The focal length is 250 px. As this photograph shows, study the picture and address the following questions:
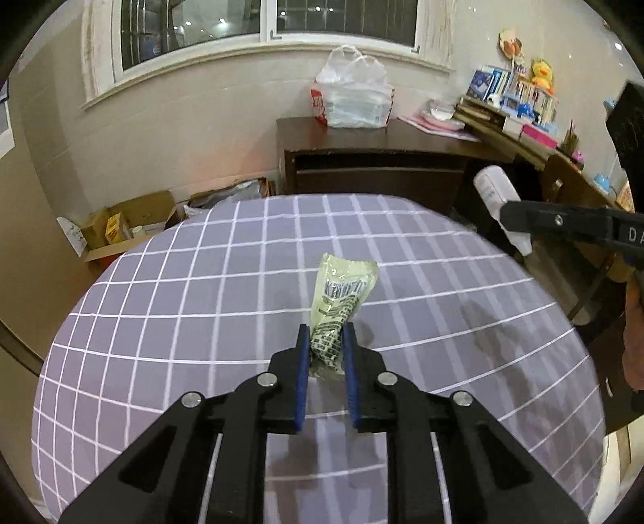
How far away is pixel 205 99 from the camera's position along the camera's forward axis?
692 mm

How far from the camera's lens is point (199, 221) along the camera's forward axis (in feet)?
0.807

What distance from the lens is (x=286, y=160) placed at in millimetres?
574

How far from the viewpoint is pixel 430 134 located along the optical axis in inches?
30.40

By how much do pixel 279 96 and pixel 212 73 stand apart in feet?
0.931

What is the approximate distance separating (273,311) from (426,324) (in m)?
0.115

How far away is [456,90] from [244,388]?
4.424 feet

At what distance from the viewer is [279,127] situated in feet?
2.329

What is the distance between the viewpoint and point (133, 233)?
0.934 metres

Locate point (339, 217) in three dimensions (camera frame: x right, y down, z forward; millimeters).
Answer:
(16, -54, 256)

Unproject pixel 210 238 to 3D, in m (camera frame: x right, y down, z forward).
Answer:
(-0.114, -0.032, 0.229)

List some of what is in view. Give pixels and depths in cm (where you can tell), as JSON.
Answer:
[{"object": "purple checked tablecloth", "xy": [180, 305], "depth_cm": 17.4}, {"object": "bottle", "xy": [499, 202], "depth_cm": 12.1}, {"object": "cluttered desk", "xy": [523, 117]}, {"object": "crumpled pale green wrapper", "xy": [341, 299], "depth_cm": 13.7}]

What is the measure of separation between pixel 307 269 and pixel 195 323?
0.100 metres

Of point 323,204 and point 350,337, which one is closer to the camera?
point 350,337

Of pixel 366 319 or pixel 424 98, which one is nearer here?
pixel 366 319

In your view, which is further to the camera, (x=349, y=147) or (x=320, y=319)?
(x=349, y=147)

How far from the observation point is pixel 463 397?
0.205ft

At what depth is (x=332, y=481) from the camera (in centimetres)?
9.9
